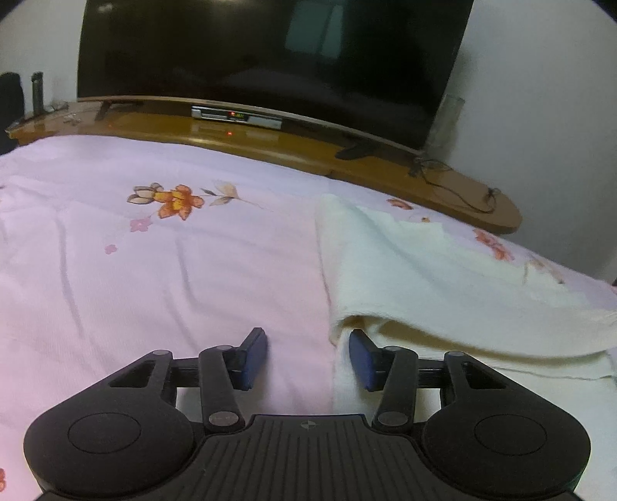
(1) Guess how far the pink floral bedsheet at 154,278 is from the lens. Use centimetres. Reply in plain English.
Solution: The pink floral bedsheet at 154,278 is at a depth of 15.6 cm.
(2) Which one is farther, camera-wise: the surface at 415,323 or the surface at 340,175? Reply in plain English.
Solution: For the surface at 415,323 versus the surface at 340,175, the deeper object is the surface at 340,175.
(3) Is the cream garment at 444,278 in excess of 50 cm from the lens?
Solution: no
(4) Compute the norm of the vector from the surface at 191,178 to the cream garment at 444,278. Use centimetres. Reply in plain English.
Solution: The estimated distance from the cream garment at 444,278 to the surface at 191,178 is 25.3 cm.
(5) Quick one: depth of the surface at 88,271 (centimetres)? Reply in plain English.
Solution: The camera is separated from the surface at 88,271 by 14.3 cm.
